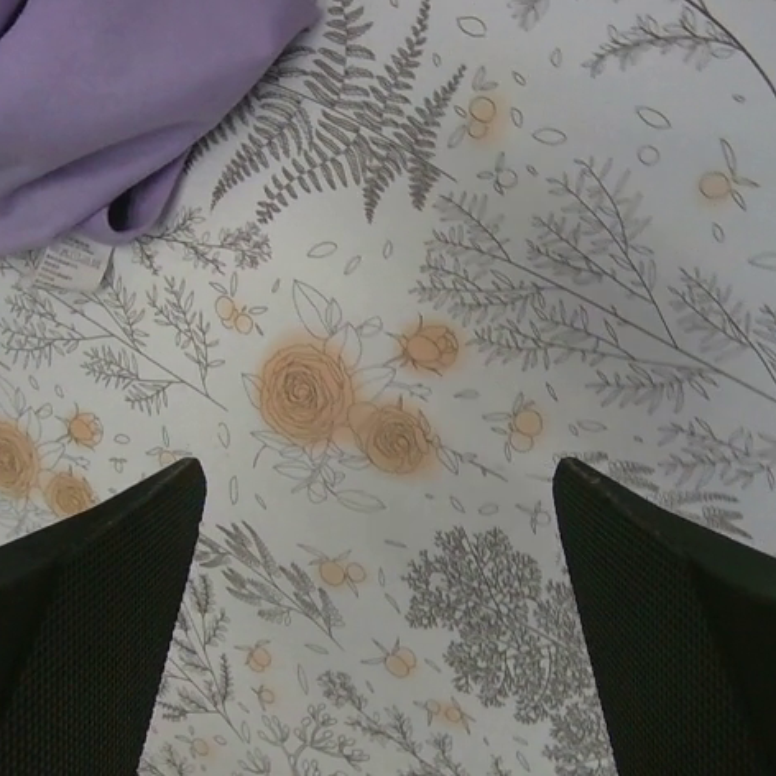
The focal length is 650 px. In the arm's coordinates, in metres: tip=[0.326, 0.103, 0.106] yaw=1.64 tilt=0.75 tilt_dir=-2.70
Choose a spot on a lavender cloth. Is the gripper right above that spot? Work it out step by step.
Lavender cloth: at (18, 106)
Where the gripper would land: (465, 394)
Error right in the image ≈ -0.135 m
Error up in the image ≈ 0.098 m
Image right, in the arm's axes = (cos(yaw), sin(yaw)) = (cos(1.64), sin(1.64)) = (-0.069, 0.998)
Image up, in the arm's axes = (-sin(yaw), cos(yaw)) = (-0.998, -0.069)
Move = error right · image right + error up · image up = -0.135 · (-0.069, 0.998) + 0.098 · (-0.998, -0.069) = (-0.088, -0.141) m
New position = tip + move = (0.326, 0.103) + (-0.088, -0.141) = (0.238, -0.038) m
Distance to move = √((-0.088)² + (-0.141)²) = 0.166 m
Lined up (within 0.02 m)? 0.166 ≥ 0.02, so no
